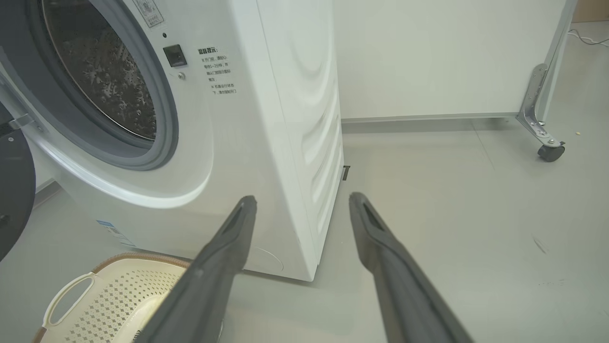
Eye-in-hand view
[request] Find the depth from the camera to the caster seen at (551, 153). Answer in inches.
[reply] About 25.7 inches.
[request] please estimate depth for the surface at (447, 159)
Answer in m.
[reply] About 0.759 meters.
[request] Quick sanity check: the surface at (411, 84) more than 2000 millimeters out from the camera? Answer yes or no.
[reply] No.
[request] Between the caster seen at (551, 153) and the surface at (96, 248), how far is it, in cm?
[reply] About 141.1 centimeters.
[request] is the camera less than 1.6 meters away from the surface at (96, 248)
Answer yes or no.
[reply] Yes.
